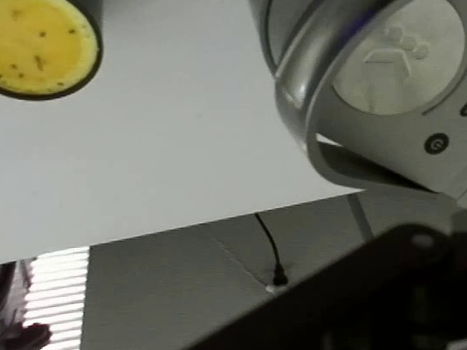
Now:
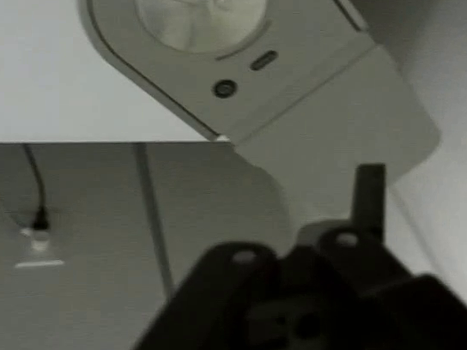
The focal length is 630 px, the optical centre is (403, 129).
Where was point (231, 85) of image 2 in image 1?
[442, 138]
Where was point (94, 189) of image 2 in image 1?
[318, 240]
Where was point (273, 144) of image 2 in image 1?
out of view
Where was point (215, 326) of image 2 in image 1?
on the gripper
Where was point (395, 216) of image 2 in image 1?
out of view
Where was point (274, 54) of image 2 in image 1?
out of view
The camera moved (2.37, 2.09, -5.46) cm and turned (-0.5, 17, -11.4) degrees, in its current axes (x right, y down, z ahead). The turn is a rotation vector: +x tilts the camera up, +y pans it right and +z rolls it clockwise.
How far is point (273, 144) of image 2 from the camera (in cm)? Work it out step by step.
In image 1: out of view, so can't triangulate
Estimated depth ~ 39.3 cm
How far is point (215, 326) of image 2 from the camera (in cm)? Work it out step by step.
In image 1: it moves with the camera, so can't triangulate
Estimated depth ~ 9.4 cm
